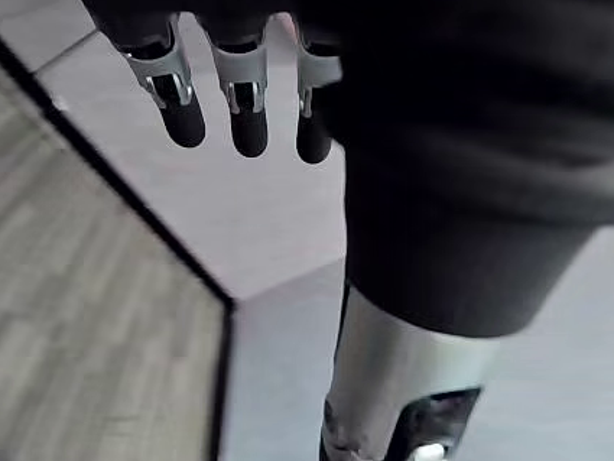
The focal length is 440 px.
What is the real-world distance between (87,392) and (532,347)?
33.70 inches

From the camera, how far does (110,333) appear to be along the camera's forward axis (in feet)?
3.016

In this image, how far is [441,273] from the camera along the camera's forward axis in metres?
0.074

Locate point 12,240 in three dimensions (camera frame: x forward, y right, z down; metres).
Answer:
(0.798, -0.565, 0.019)

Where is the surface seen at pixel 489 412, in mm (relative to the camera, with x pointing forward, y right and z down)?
(781, 323, 326)

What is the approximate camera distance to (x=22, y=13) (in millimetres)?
904

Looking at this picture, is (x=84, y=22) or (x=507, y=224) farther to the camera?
(x=84, y=22)

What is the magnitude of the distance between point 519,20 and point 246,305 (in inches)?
48.87

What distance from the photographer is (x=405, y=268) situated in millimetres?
76

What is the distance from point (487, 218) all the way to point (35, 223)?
99.9 centimetres

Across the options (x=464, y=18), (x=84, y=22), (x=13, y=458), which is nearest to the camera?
(x=464, y=18)

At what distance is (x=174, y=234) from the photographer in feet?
4.090

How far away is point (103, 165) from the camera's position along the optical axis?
1108 millimetres

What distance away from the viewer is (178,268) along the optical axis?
4.264 feet

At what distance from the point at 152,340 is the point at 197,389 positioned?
193mm

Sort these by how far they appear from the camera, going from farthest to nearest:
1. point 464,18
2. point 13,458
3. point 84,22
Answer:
point 84,22 > point 13,458 > point 464,18

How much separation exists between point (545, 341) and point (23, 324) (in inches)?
37.94

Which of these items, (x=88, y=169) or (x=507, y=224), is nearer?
(x=507, y=224)

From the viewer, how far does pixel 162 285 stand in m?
1.181

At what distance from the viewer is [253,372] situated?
1.041 metres

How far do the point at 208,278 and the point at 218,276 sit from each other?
0.047 metres

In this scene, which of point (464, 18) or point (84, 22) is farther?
point (84, 22)

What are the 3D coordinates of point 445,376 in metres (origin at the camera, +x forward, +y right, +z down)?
(0.089, 0.028, 0.030)
